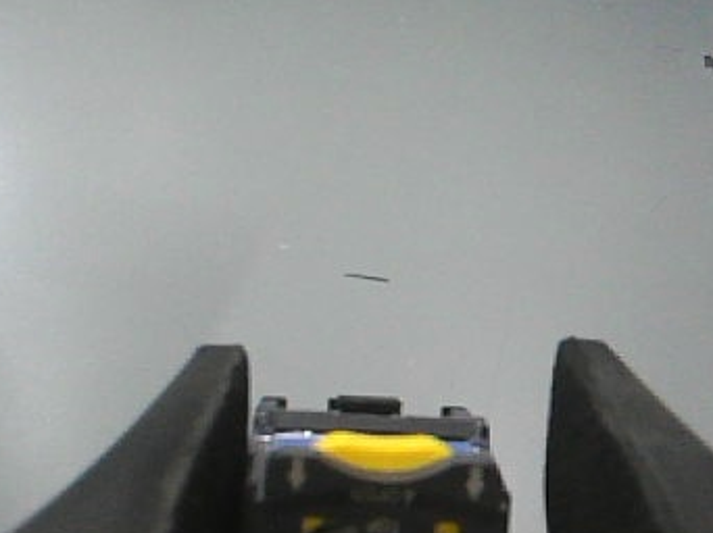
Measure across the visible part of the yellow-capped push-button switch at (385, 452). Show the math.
Actual span ≈ 1.3 cm
Endpoints: (319, 450), (451, 454)
Span in pixels = √((451 − 319)² + (454 − 450)²) = 132 px
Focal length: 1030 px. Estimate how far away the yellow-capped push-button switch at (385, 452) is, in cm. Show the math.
Depth = focal length × actual span / span in pixels = 1030 × 1.3 / 132 = 10.1 cm
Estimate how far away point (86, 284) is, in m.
1.93
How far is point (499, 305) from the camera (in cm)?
191.2
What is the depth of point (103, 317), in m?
1.84
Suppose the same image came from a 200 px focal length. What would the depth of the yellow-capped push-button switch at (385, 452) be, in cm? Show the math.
Depth = focal length × actual span / span in pixels = 200 × 1.3 / 132 = 2.0 cm
